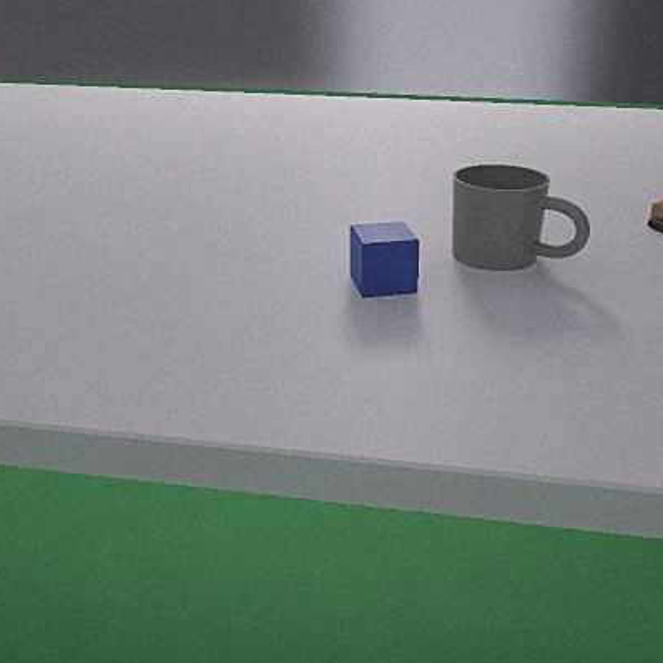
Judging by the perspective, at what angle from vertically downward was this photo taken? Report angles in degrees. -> 63°.
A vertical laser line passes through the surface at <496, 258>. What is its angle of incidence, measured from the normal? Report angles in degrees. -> 87°.
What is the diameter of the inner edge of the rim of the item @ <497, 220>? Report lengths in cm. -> 6.9 cm.
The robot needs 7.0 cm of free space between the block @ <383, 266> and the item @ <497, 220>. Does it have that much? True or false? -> False.
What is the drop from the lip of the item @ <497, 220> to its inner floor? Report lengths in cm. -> 5.9 cm.
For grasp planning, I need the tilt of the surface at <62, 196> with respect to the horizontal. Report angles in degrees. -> 0°.
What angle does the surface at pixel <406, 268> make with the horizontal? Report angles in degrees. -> 90°.
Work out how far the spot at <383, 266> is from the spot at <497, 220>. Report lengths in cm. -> 9.8 cm.
